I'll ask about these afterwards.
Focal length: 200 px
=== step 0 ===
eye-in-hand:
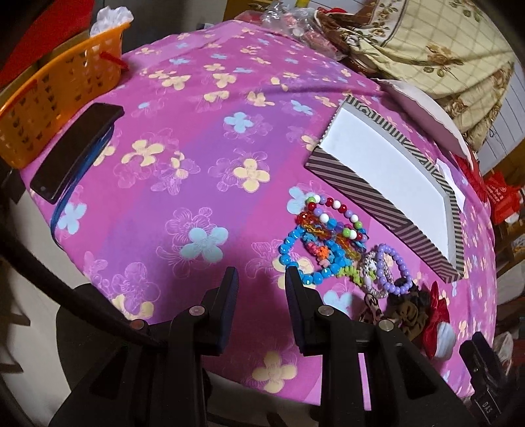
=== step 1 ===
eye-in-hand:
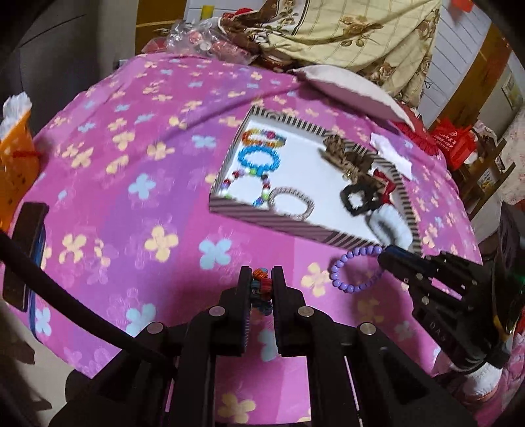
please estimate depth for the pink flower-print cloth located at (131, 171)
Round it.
9 inches
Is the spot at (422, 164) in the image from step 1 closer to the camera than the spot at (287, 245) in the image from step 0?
no
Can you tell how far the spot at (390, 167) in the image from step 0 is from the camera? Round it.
12 inches
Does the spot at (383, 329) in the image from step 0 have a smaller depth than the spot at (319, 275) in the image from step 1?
yes
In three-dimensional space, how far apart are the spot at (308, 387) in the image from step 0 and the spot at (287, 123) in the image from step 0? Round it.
13 inches
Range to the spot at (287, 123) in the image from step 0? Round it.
10 inches
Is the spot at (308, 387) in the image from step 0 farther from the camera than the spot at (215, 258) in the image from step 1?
no
